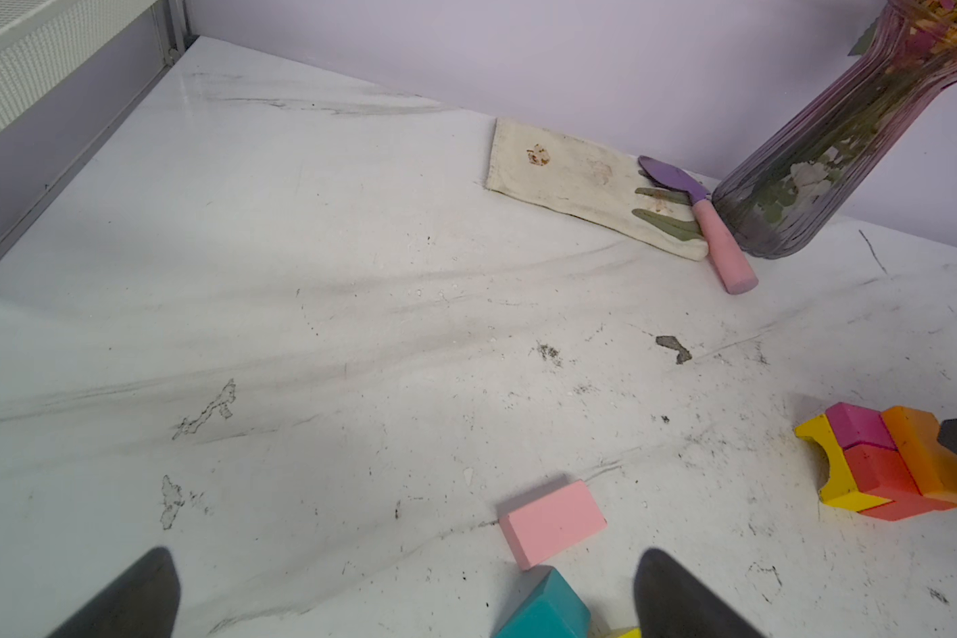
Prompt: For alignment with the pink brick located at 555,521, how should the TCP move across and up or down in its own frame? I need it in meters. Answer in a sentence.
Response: It's 0.090 m right and 0.140 m down in the gripper's frame.

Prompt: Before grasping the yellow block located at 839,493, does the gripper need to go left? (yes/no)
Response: no

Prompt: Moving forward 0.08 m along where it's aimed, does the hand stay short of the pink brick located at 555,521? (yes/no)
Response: yes

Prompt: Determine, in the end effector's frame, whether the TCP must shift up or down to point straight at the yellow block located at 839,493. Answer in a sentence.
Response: It's down in the gripper's frame.

